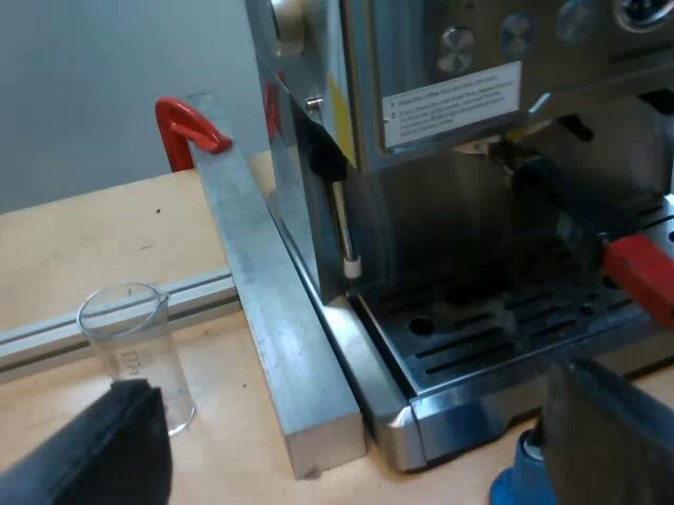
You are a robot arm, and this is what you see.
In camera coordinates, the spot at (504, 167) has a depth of 35.1cm.
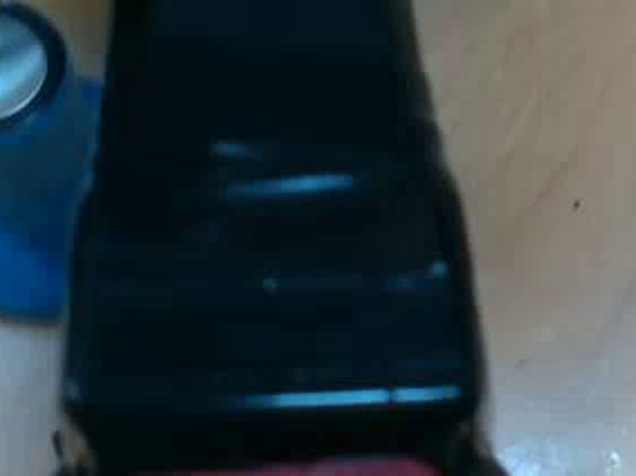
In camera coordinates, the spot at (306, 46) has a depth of 9.4cm.
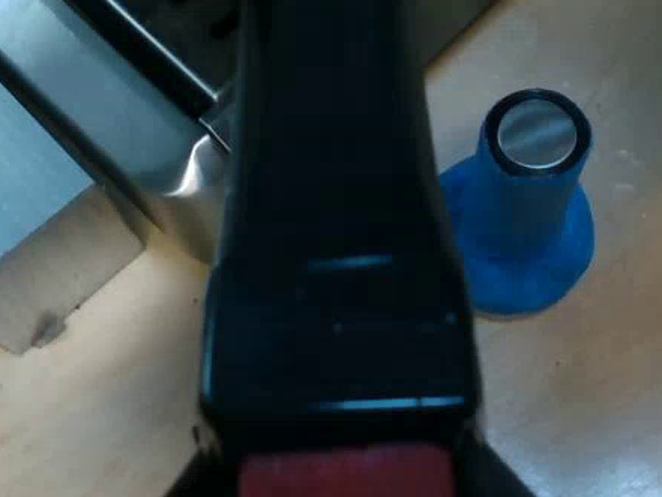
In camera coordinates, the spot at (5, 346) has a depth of 26.6cm.
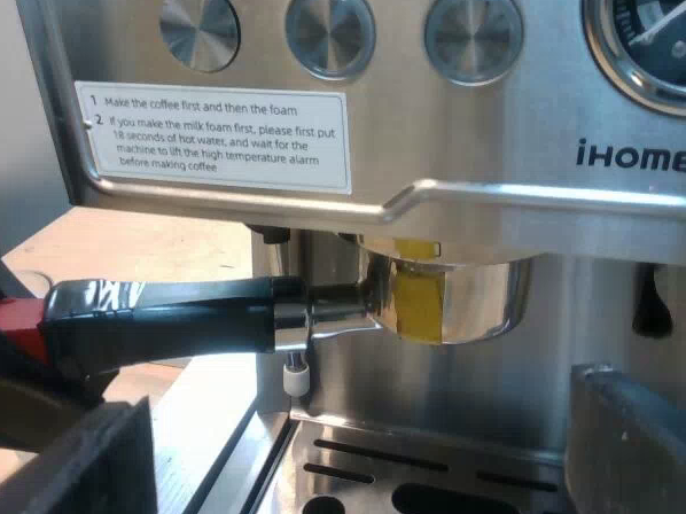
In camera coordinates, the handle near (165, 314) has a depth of 22.1cm.
